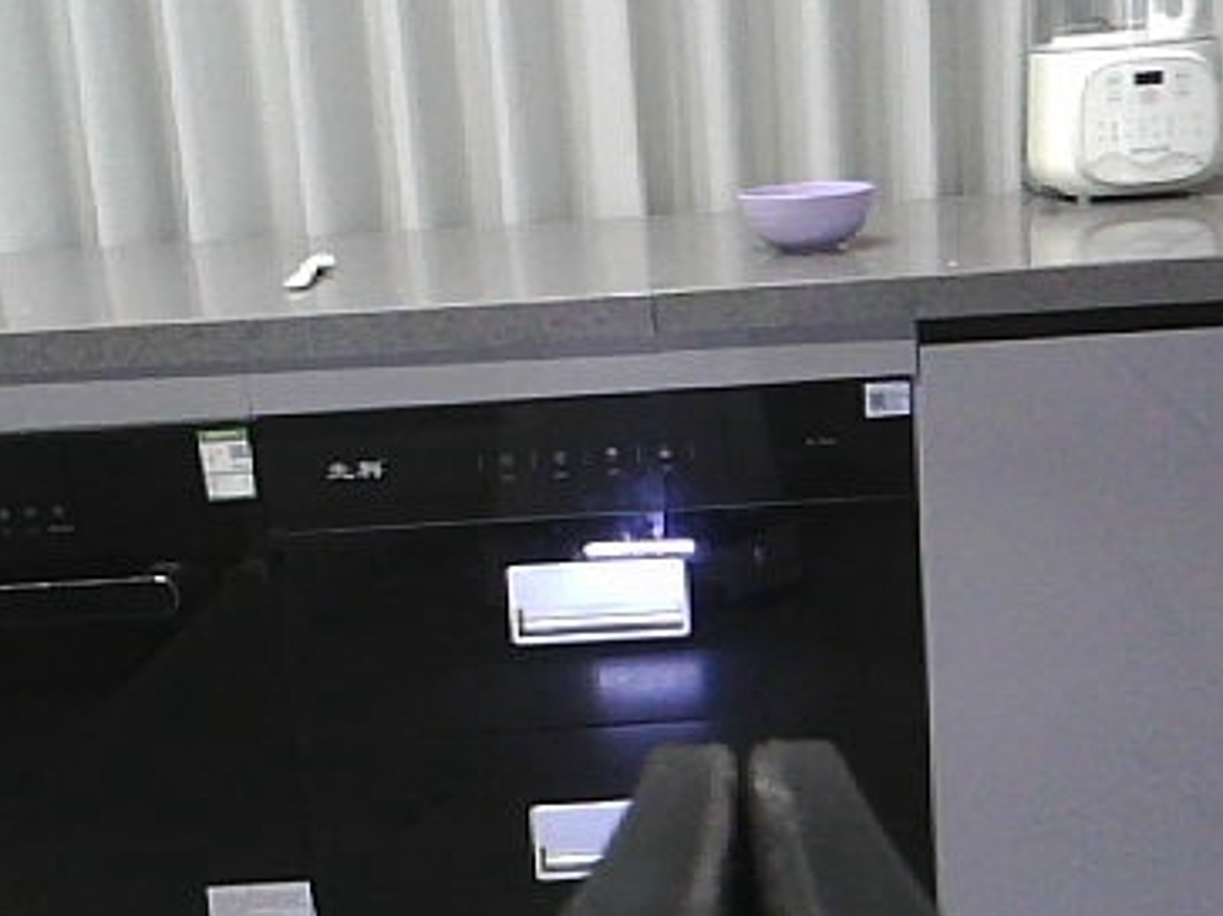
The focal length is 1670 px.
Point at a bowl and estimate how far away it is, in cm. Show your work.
Position in the image: (796, 217)
Edges: (746, 217), (864, 217)
Span in pixels = 864 - 746 = 118 px
Physical span ≈ 11.1 cm
Depth = focal length × physical span / span in pixels = 1670 × 11.1 / 118 = 157.1 cm
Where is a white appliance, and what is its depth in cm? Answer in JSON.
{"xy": [1126, 48], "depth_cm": 177.8}
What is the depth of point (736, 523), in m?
1.477
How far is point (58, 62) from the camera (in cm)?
204.8
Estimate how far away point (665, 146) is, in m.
2.033
